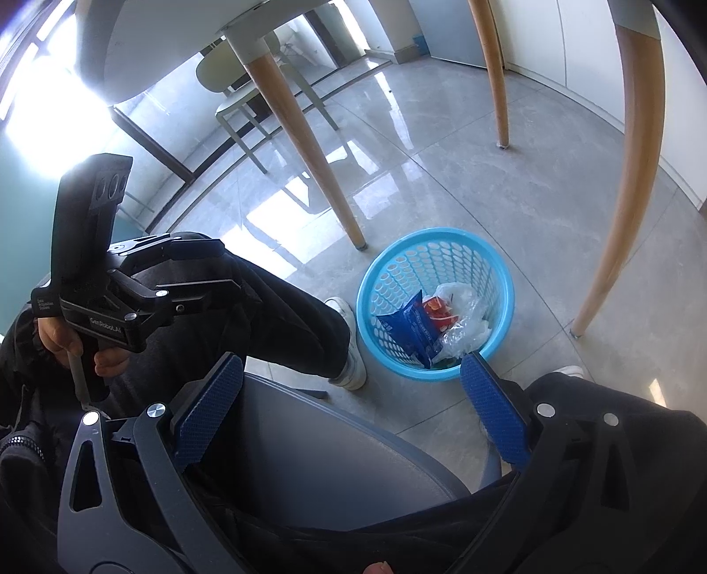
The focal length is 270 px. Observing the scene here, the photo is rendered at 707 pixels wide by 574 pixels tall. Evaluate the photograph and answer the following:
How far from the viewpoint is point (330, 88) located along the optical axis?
5.215 ft

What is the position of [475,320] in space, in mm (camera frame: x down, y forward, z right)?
(79, 487, 244)

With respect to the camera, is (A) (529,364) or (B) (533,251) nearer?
(A) (529,364)

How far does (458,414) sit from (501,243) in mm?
462

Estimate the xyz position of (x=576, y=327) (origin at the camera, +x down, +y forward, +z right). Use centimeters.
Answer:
(10.7, 44.1, 50.4)

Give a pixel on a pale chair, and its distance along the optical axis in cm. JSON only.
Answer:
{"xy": [238, 101], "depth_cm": 97.7}

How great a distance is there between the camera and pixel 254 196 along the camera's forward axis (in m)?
1.325

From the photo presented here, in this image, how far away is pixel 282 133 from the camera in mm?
1555

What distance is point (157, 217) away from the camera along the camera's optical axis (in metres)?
2.060

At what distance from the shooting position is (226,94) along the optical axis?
1.224 meters

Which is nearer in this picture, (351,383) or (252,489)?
(252,489)

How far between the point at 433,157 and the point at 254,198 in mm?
910

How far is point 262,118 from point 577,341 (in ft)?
7.837

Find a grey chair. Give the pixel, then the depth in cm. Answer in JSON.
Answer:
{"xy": [318, 451], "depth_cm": 20.1}

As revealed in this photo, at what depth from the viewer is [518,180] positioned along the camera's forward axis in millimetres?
705

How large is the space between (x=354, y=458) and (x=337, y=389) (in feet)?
1.766

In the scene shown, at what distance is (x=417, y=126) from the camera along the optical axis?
3.320ft

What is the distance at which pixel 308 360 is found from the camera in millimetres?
515

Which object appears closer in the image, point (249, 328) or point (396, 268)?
point (249, 328)
